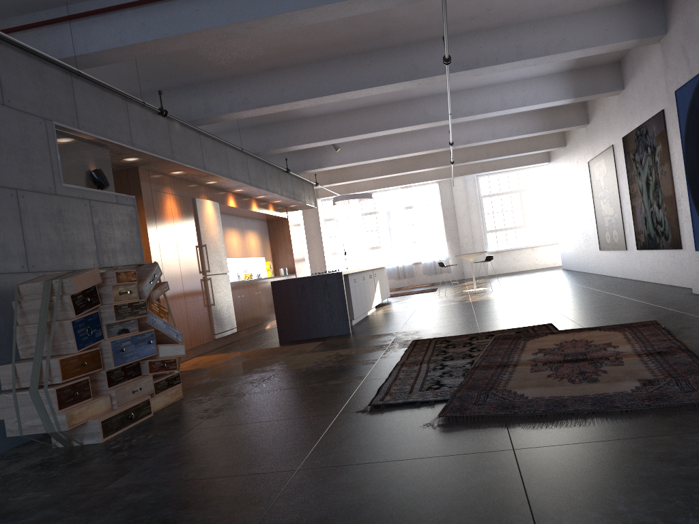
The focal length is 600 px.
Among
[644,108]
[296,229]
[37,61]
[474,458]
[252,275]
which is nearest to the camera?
[474,458]

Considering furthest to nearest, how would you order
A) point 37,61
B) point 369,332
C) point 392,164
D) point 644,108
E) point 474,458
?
1. point 392,164
2. point 644,108
3. point 369,332
4. point 37,61
5. point 474,458

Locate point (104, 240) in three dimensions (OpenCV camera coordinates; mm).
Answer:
(-2754, -353, 6139)

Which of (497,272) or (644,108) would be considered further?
(497,272)

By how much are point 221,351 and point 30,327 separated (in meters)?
4.99

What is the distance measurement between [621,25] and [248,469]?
7578 millimetres

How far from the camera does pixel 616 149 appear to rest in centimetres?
1177

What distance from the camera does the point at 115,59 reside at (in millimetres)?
6245

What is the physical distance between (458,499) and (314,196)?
14.0m

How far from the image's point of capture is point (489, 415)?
356cm

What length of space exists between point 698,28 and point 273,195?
8170 mm

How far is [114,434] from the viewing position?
4.51m

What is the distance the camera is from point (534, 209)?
22424mm

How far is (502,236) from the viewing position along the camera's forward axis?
2261cm

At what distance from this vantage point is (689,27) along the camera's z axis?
7.26 meters

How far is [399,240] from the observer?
2280 cm

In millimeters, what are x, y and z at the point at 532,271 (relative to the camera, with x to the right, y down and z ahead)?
(5493, -140, 21077)

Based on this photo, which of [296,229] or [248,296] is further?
[296,229]

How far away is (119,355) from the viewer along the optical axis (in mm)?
4839

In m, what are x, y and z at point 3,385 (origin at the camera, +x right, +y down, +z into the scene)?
(-2.63, 0.78, 4.27)

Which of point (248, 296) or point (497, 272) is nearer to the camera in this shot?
point (248, 296)

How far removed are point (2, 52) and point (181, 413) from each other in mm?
3367

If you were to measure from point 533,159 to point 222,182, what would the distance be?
12224 millimetres
